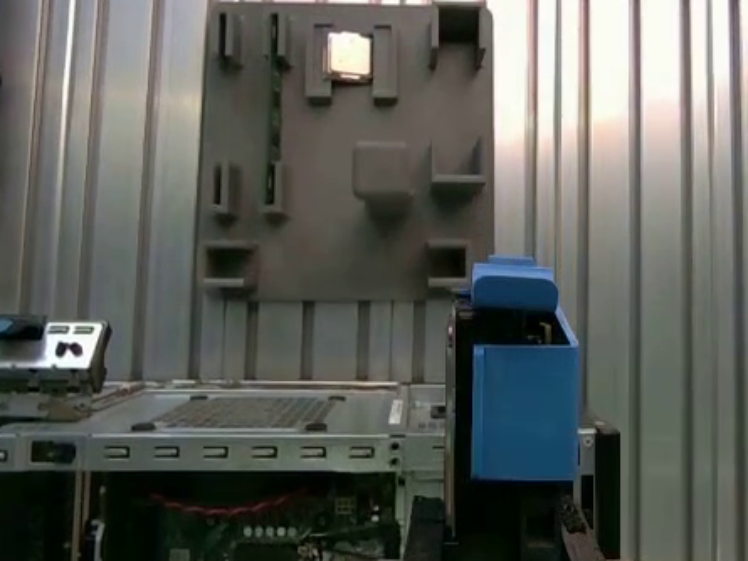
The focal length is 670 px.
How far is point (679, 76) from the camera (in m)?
0.506
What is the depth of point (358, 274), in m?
0.472
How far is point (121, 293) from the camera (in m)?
0.465
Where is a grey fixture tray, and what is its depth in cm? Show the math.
Location: (348, 115)
Edges: (346, 5), (346, 299)
Span in pixels = 299 - 5 = 294 px
Actual span ≈ 21.3 cm
Depth = focal length × actual span / span in pixels = 670 × 21.3 / 294 = 48.5 cm
